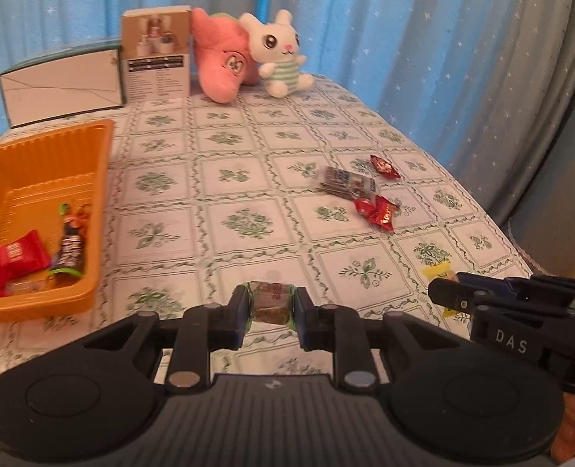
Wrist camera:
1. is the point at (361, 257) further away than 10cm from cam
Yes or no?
Yes.
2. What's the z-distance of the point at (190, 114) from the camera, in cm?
Roughly 47.6cm.
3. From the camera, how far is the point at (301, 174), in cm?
Roughly 39.8cm.
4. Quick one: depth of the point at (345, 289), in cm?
Roughly 28.0cm.
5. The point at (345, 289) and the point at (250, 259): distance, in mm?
Roughly 96mm.
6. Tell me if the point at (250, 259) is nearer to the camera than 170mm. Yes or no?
No.
